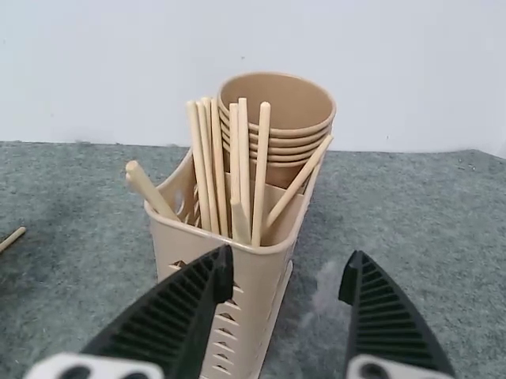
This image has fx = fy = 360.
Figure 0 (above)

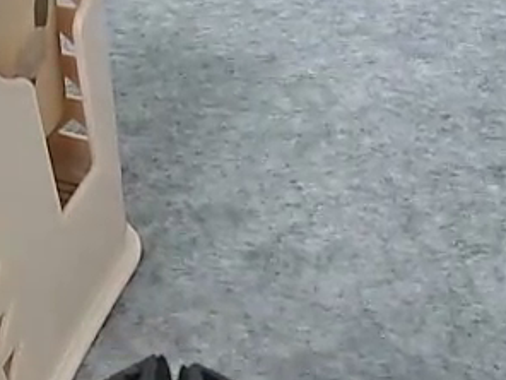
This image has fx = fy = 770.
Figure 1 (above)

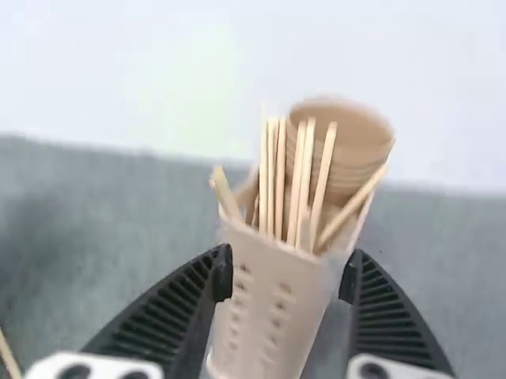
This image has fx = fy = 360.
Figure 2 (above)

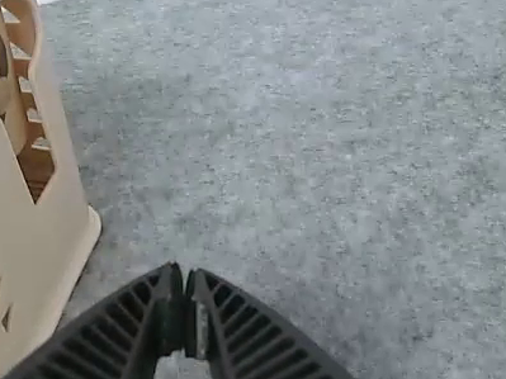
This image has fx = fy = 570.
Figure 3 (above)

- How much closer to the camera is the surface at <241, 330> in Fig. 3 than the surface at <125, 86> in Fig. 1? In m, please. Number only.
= 0.24
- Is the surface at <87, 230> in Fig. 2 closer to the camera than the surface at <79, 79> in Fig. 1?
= No.
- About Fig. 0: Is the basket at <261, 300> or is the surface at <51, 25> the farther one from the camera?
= surface at <51, 25>
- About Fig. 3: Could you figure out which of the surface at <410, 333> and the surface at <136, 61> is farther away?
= surface at <136, 61>
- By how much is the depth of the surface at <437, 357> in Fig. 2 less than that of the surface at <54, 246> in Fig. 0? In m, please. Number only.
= 0.26
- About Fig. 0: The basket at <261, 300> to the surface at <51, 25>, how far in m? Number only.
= 0.38
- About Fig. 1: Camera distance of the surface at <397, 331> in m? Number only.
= 0.25
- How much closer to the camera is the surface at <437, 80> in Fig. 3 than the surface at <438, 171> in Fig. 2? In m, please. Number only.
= 0.17
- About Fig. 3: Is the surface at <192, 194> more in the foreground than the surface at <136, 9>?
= Yes.
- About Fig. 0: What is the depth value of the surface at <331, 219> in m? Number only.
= 0.41
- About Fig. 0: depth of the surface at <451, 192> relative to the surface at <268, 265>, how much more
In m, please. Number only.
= 0.32
